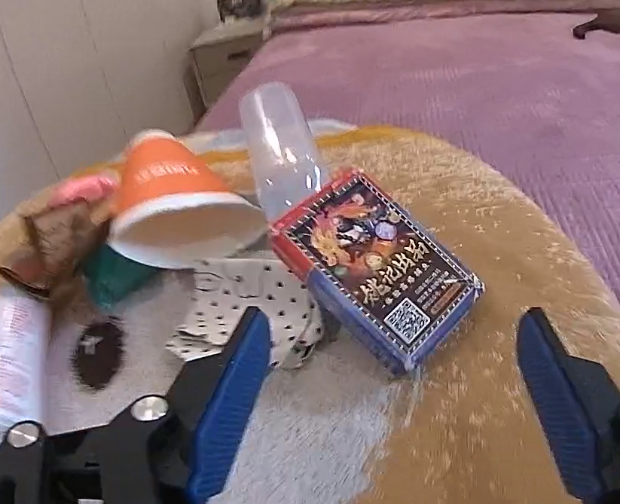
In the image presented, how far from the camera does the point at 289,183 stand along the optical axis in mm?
267

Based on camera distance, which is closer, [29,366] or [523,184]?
[29,366]

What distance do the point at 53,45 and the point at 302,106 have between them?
3.150 ft

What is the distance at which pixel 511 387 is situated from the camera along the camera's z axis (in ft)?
0.618

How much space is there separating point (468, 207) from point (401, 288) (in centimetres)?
9.5

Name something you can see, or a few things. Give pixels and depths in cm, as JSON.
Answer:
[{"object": "printed card box", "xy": [376, 273], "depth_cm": 21.3}, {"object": "nightstand", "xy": [225, 55], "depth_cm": 199.8}]

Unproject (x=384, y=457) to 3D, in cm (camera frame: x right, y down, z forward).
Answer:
(2.9, 8.9, 18.4)

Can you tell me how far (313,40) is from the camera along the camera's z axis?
1303mm

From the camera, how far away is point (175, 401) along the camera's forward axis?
0.279ft

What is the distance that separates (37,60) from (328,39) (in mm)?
934

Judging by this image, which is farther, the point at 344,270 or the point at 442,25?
the point at 442,25

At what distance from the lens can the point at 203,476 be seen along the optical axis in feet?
0.239

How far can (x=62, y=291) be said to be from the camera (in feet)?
1.051

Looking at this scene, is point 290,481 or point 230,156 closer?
point 290,481

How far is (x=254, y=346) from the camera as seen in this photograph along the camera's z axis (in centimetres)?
10.7

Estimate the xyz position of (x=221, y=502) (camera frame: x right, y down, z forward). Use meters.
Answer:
(-0.045, 0.113, 0.187)

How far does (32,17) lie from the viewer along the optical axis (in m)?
1.124

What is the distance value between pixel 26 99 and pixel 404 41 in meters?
1.140
